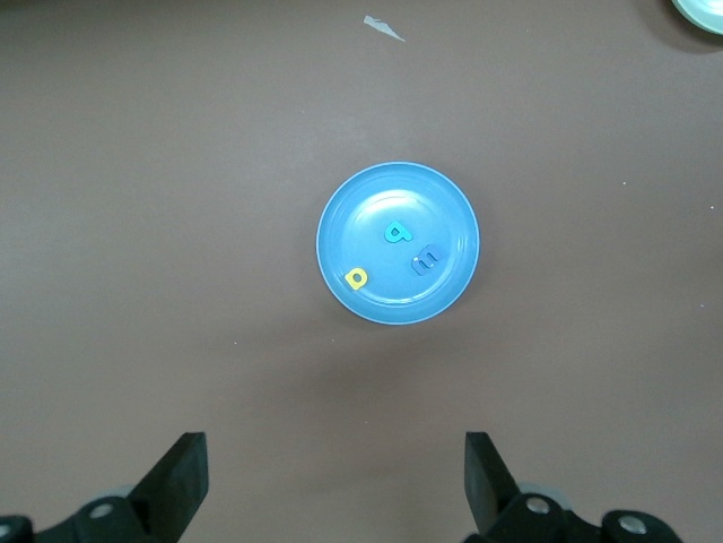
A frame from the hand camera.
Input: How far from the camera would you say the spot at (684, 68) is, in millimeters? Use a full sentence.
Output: From the viewpoint of this photo, the spot at (684, 68) is 535 mm away.
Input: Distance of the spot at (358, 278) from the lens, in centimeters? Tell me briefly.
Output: The spot at (358, 278) is at a depth of 55.0 cm.
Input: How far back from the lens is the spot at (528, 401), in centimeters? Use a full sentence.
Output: The z-distance from the camera to the spot at (528, 401) is 58.8 cm.
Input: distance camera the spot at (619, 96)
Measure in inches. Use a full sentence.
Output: The distance between the lens and the spot at (619, 96) is 21.2 in.
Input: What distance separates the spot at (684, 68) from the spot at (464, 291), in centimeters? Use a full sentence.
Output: The segment joining the spot at (684, 68) and the spot at (464, 291) has a length of 38.2 cm.
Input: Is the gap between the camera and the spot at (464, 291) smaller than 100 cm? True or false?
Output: true
